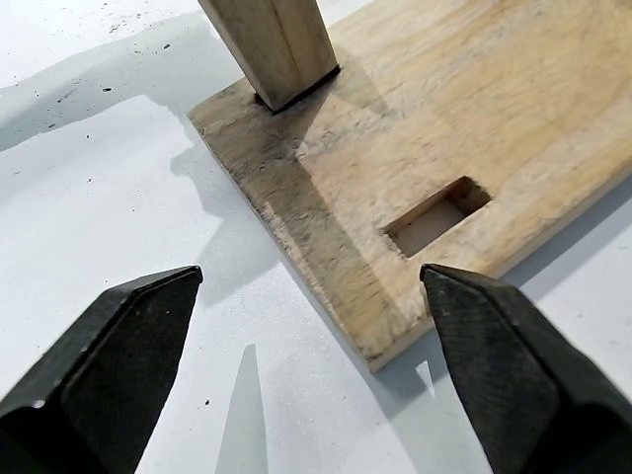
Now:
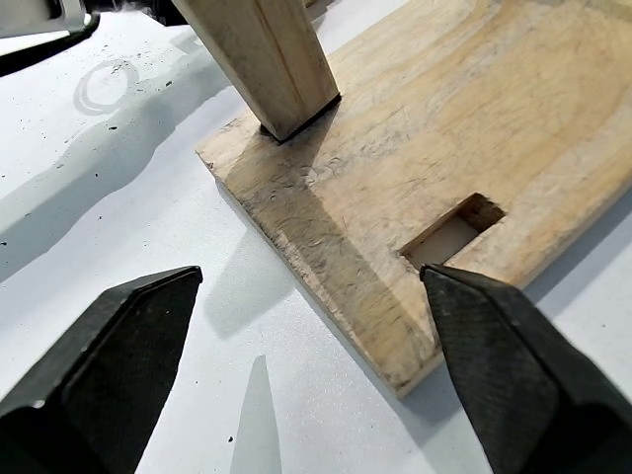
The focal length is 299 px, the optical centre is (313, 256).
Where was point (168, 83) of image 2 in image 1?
[166, 46]
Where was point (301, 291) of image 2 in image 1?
[283, 262]
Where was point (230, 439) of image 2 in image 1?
[207, 403]
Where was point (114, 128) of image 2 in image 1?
[108, 90]
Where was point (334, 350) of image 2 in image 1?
[313, 323]
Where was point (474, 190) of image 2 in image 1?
[464, 172]
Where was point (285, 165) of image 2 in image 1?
[277, 136]
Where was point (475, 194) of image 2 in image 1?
[464, 176]
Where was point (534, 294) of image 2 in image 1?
[516, 281]
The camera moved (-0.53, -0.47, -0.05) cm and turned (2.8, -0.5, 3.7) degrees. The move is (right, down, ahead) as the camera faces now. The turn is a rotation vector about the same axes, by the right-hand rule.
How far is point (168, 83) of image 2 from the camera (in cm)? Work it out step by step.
In image 1: (166, 46)
Lens distortion: small
With the camera's turn undone = (166, 46) rotated by (-2.8, 0.5, -3.7) degrees = (161, 77)
Parallax in x = 161 - 168 = -7 px, too small to triangulate
Depth by eye ≈ 23.0 cm
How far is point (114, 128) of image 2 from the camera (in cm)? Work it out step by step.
In image 1: (108, 90)
Lens distortion: small
With the camera's turn undone = (108, 90) rotated by (-2.8, 0.5, -3.7) degrees = (107, 122)
Parallax in x = 107 - 114 = -7 px, too small to triangulate
Depth by eye ≈ 22.3 cm
